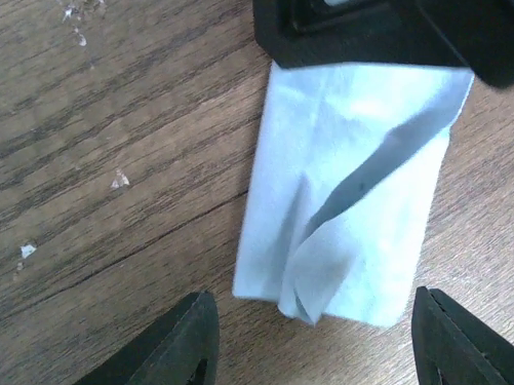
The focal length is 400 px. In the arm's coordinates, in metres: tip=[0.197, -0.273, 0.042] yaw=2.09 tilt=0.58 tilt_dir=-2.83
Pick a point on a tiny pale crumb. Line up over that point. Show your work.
Tiny pale crumb: pixel (28, 248)
Going straight down, the gripper lands at: (304, 293)
Error right in the picture ≈ -0.083 m
Error up in the picture ≈ 0.013 m
Picture right, in the arm's axes = (cos(yaw), sin(yaw)) = (cos(2.09), sin(2.09)) = (-0.496, 0.868)
Picture up, in the arm's axes = (-sin(yaw), cos(yaw)) = (-0.868, -0.496)
Move = error right × picture right + error up × picture up = -0.083 × (-0.496, 0.868) + 0.013 × (-0.868, -0.496) = (0.030, -0.078) m
Goal = tip + move = (0.197, -0.273) + (0.030, -0.078) = (0.227, -0.351) m
Length of the move = √(0.030² + (-0.078)²) = 0.084 m
Lined up to begin with (within 0.02 m)? 0.084 ≥ 0.02, so no
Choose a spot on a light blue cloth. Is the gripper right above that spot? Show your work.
Light blue cloth: pixel (354, 141)
Going straight down, the gripper lands at: (304, 293)
Error right in the picture ≈ 0.017 m
Error up in the picture ≈ 0.048 m
Picture right, in the arm's axes = (cos(yaw), sin(yaw)) = (cos(2.09), sin(2.09)) = (-0.496, 0.868)
Picture up, in the arm's axes = (-sin(yaw), cos(yaw)) = (-0.868, -0.496)
Move = error right × picture right + error up × picture up = 0.017 × (-0.496, 0.868) + 0.048 × (-0.868, -0.496) = (-0.050, -0.009) m
Goal = tip + move = (0.197, -0.273) + (-0.050, -0.009) = (0.147, -0.282) m
Length of the move = √((-0.050)² + (-0.009)²) = 0.051 m
Lined up (within 0.02 m)? 0.051 ≥ 0.02, so no
